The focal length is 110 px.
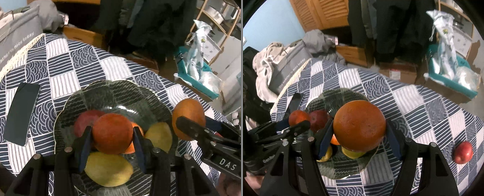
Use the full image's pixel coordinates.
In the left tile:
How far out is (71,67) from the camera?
27.0 cm

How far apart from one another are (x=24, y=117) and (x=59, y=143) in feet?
0.372

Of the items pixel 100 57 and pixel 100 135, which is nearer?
pixel 100 135

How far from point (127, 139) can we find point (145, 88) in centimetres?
16.8

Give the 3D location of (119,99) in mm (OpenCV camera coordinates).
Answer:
(-4, 3, 266)

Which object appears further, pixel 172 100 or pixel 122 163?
pixel 172 100

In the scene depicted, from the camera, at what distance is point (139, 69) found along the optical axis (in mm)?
314

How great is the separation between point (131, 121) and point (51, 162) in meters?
0.209

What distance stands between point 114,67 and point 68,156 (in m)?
0.260

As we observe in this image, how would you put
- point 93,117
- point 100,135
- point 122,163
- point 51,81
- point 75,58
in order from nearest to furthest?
point 100,135, point 122,163, point 93,117, point 51,81, point 75,58

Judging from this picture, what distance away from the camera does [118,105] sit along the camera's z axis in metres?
0.263

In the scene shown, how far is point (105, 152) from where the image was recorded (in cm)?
10.0

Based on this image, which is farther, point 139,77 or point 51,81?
point 139,77

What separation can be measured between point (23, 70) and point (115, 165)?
0.331m

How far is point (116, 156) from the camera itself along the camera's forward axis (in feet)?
0.498

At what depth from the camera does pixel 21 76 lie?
0.673 feet

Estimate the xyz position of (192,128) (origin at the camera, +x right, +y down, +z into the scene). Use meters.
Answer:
(0.087, 0.035, 0.105)

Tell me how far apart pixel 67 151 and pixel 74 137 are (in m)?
0.149

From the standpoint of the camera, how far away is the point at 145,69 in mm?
319

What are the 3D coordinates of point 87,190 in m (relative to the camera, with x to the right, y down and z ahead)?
(-0.055, 0.164, 0.135)

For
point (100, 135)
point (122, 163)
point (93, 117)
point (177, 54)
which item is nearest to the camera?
point (100, 135)

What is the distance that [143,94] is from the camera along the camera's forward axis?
25.8cm

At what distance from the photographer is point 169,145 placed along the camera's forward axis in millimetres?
186
